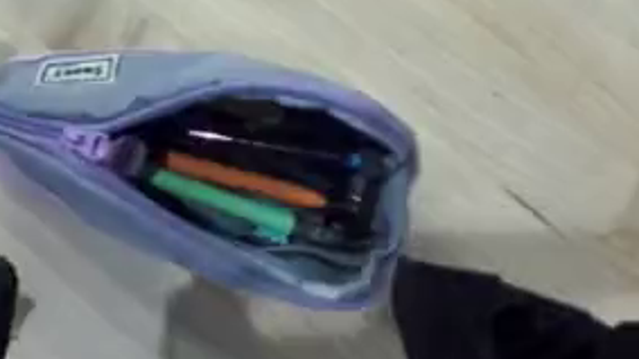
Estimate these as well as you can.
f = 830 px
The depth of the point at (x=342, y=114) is 32.9 centimetres.
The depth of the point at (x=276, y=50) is 43.7 centimetres.
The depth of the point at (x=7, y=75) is 38.0 centimetres.
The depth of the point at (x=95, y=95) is 36.1 centimetres.
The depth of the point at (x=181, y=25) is 43.8 centimetres.
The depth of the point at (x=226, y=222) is 38.7 centimetres.
